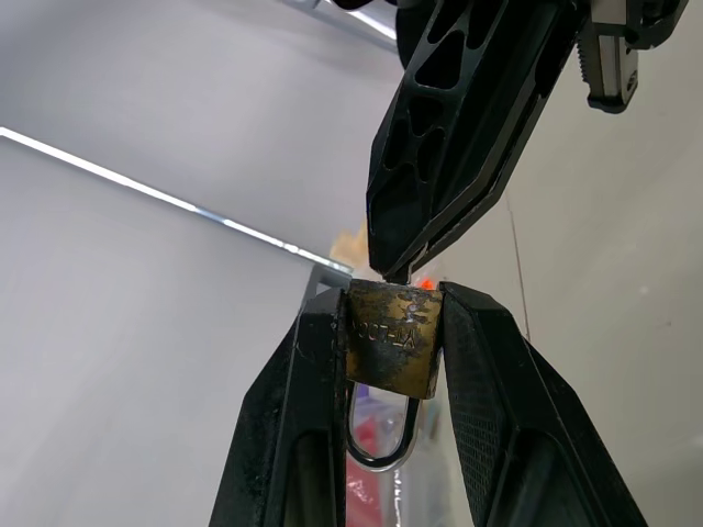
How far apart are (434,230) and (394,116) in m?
0.027

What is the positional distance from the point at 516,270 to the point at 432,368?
0.269 meters

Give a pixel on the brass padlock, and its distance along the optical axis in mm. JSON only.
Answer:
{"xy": [394, 352], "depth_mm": 100}

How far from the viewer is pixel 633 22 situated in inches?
3.83

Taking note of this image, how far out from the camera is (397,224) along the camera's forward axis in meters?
0.102

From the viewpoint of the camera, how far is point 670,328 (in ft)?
0.633

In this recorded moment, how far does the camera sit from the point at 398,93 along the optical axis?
0.096m

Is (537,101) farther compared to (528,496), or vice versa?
(537,101)

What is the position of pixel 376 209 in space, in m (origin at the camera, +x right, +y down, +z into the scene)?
(0.006, -0.013, 0.106)

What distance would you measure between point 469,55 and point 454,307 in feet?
0.166

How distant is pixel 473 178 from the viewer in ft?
0.299

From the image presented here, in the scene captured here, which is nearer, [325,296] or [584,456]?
[584,456]

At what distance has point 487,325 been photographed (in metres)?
0.075

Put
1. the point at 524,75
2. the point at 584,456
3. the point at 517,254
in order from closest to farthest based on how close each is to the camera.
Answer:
the point at 584,456 → the point at 524,75 → the point at 517,254

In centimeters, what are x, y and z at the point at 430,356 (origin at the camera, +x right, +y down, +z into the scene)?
(1.8, 2.1, 9.9)

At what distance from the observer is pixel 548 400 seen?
0.207 ft

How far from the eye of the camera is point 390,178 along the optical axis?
99 mm

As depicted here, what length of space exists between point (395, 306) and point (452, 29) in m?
0.060
